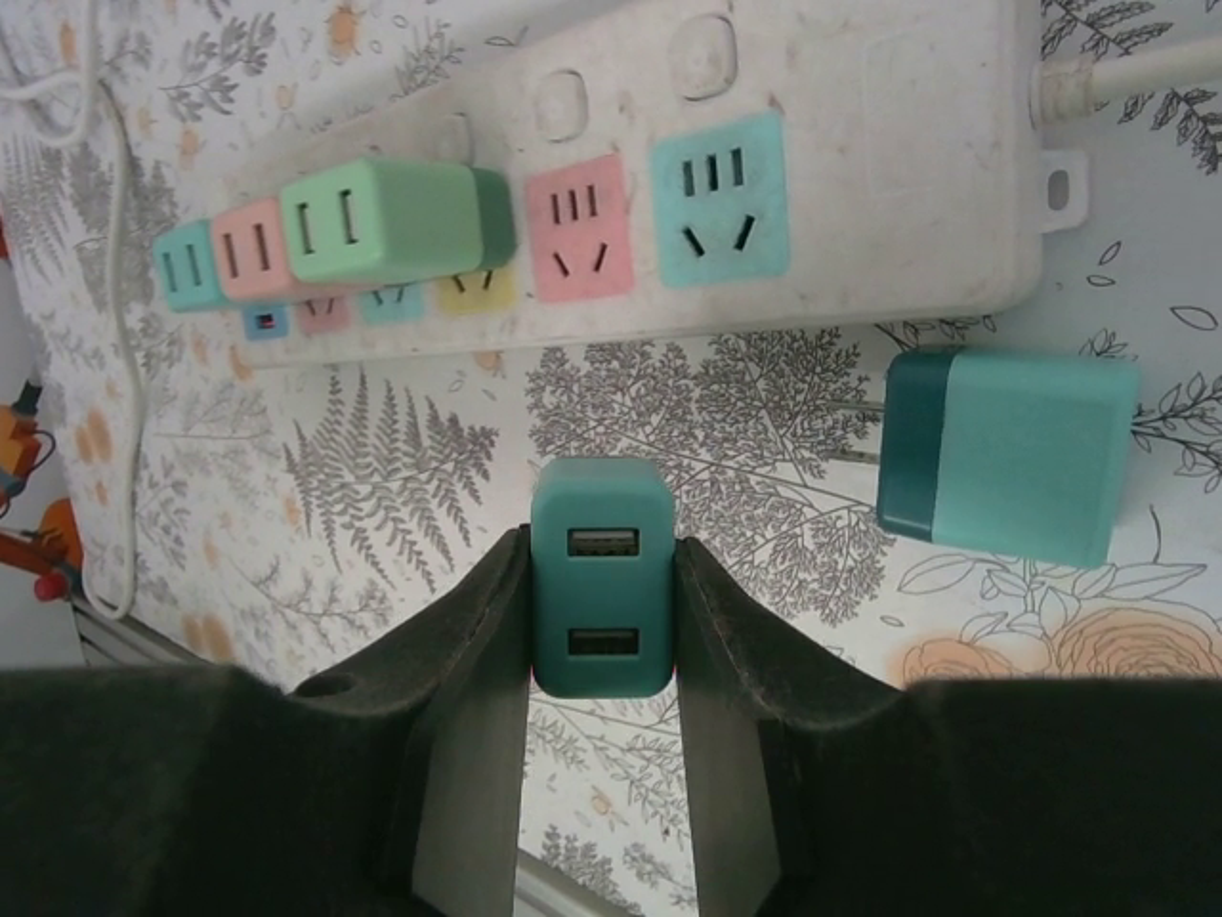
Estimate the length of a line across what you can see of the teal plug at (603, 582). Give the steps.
True size ≈ 4.3 cm
Endpoints: (603, 459), (603, 696)
Size in pixels = 696 - 459 = 237 px
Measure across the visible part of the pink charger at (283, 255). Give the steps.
True size ≈ 2.8 cm
Endpoints: (271, 197), (292, 300)
Size in pixels = sqrt((292 - 271)^2 + (300 - 197)^2) = 105 px
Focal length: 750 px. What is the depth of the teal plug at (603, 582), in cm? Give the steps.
Depth = focal length * true size / size in pixels = 750 * 4.3 / 237 = 13.6 cm
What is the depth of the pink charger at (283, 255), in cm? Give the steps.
Depth = focal length * true size / size in pixels = 750 * 2.8 / 105 = 20.0 cm
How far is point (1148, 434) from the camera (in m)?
0.154
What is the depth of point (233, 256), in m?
0.215
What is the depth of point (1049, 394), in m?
0.141
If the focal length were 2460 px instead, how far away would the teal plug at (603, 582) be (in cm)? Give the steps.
Depth = focal length * true size / size in pixels = 2460 * 4.3 / 237 = 44.6 cm
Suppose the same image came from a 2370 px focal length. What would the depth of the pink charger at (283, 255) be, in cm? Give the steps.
Depth = focal length * true size / size in pixels = 2370 * 2.8 / 105 = 63.2 cm
